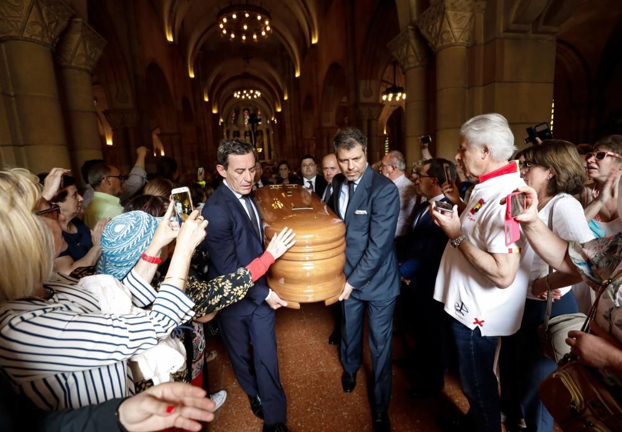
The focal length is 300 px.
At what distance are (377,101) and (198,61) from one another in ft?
51.5

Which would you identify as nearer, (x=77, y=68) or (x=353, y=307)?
(x=353, y=307)

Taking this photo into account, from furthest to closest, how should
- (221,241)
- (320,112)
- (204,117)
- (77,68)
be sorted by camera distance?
(204,117)
(320,112)
(77,68)
(221,241)

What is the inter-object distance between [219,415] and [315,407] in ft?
2.49

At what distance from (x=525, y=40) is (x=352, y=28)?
263 inches

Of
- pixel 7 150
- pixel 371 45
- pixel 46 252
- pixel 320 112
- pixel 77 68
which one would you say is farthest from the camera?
pixel 320 112

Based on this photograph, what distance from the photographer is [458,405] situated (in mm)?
2270

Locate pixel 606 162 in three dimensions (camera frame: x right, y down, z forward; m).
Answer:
(2.31, -0.42, 2.31)

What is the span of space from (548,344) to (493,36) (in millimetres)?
4542

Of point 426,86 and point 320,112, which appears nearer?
point 426,86

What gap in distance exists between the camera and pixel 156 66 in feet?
34.9

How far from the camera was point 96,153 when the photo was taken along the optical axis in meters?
4.86

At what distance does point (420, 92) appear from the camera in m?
5.51

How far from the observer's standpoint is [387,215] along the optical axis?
1.94 meters

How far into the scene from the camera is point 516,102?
4426mm

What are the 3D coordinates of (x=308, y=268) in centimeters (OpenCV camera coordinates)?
(-1, 28, 158)

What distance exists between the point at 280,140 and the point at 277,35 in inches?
346

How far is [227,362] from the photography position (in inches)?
116

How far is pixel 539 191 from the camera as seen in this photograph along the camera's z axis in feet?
6.04

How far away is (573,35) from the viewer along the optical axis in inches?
374

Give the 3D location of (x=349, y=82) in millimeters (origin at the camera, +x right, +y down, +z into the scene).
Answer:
(1327, -4544, 10078)

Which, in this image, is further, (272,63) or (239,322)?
(272,63)

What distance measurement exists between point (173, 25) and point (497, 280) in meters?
16.9
